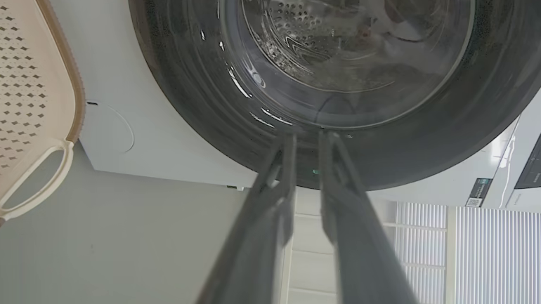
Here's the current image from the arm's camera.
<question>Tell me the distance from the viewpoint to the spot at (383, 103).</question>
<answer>The depth is 47.7 centimeters.</answer>
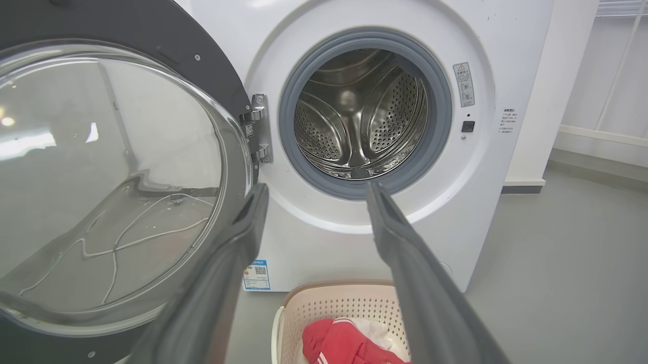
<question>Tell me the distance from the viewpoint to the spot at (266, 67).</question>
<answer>The depth is 45.8 centimeters.</answer>
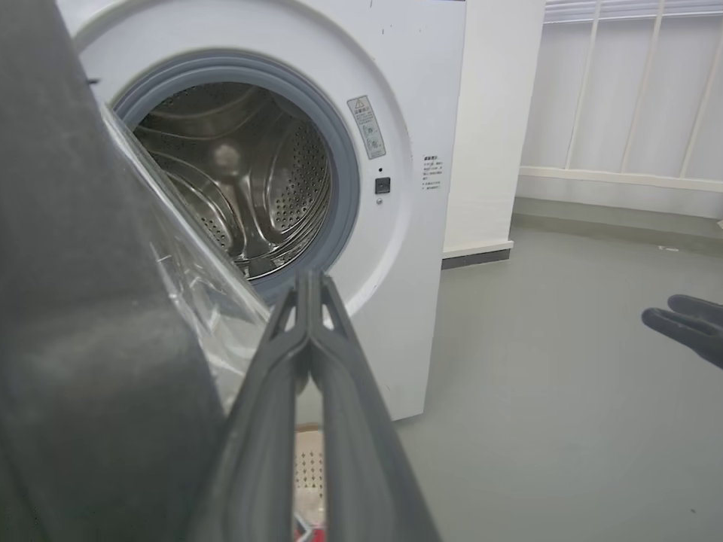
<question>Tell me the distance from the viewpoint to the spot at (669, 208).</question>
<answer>The depth is 164.6 centimeters.</answer>
